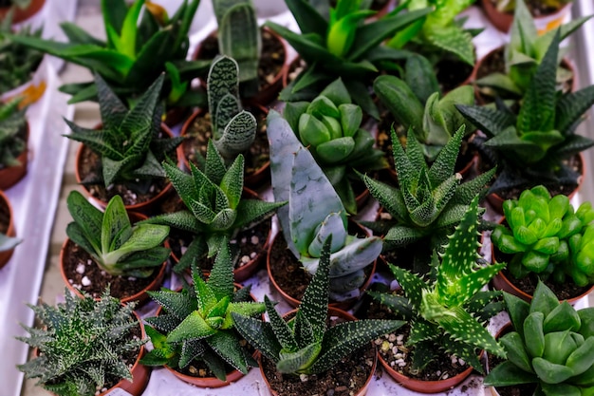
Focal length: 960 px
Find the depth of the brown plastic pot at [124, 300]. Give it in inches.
19.5 inches.
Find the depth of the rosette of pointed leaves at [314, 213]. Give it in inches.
17.9 inches.
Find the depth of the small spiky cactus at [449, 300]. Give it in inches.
17.1 inches.
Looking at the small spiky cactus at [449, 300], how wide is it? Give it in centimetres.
6.0 centimetres.
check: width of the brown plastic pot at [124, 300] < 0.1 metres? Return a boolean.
True
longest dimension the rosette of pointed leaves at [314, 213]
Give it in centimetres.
9.5 centimetres.
